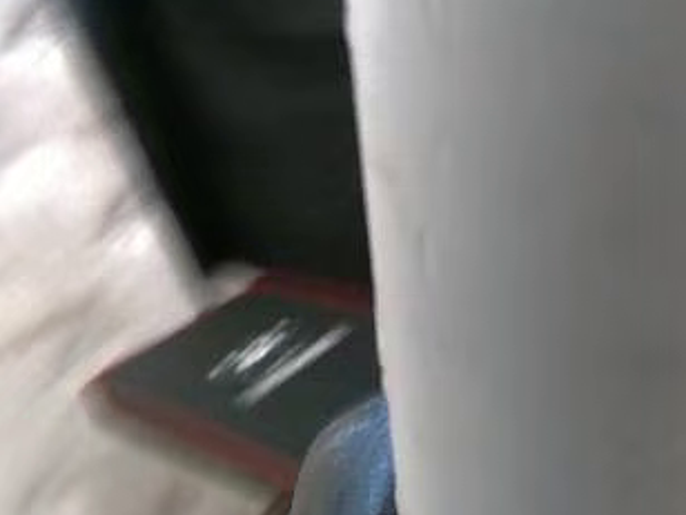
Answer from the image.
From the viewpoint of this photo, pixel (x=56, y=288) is 114.8 cm away.
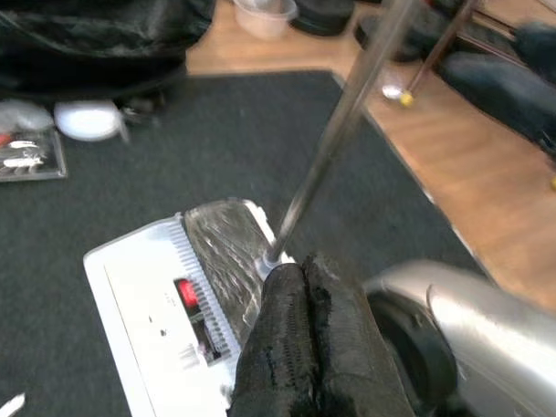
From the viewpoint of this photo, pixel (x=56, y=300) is 44.6 cm away.
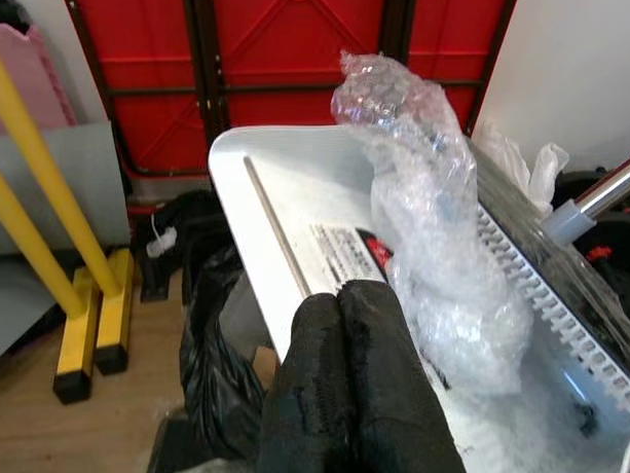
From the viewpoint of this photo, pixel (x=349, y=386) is 6.8 cm away.
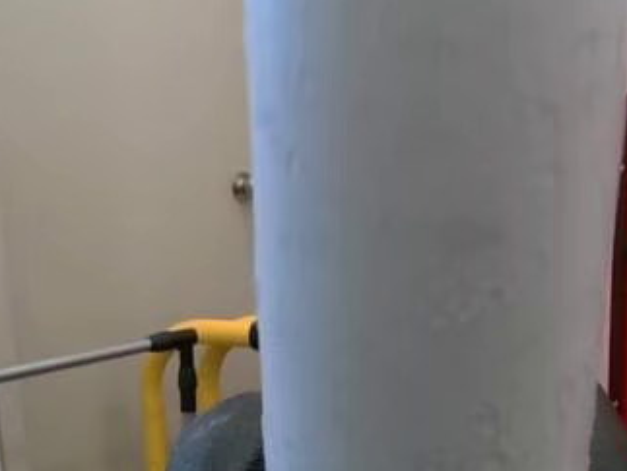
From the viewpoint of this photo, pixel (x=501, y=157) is 5.5 cm away.
